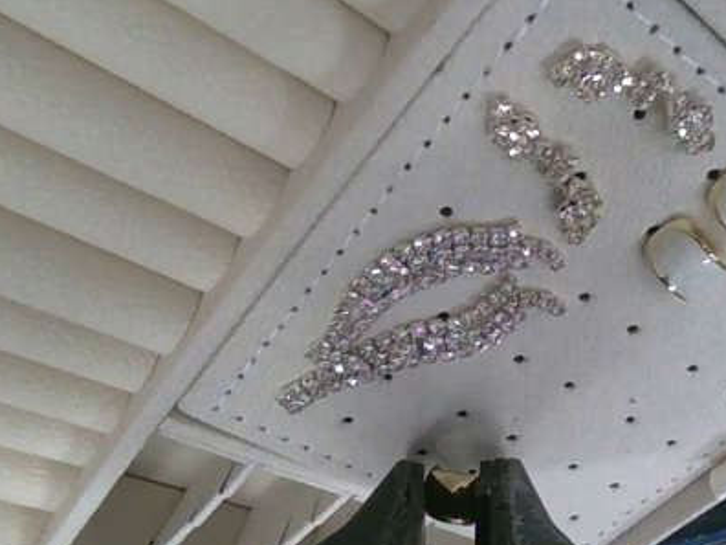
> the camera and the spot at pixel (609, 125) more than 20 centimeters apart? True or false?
false
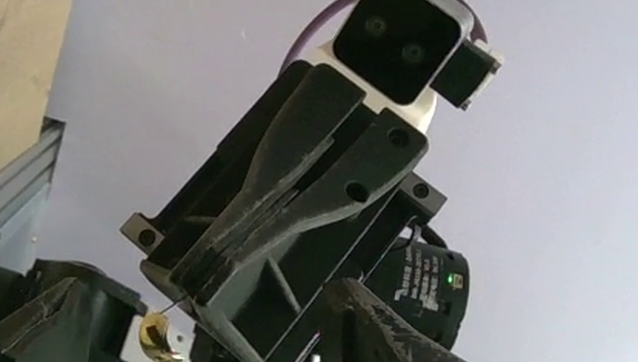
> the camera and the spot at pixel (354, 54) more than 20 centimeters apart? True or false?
true
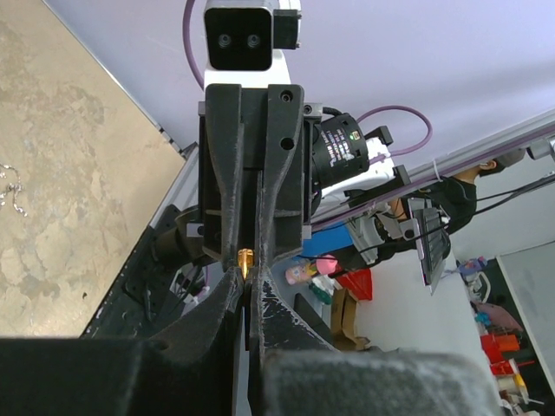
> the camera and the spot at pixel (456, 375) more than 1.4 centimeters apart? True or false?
true
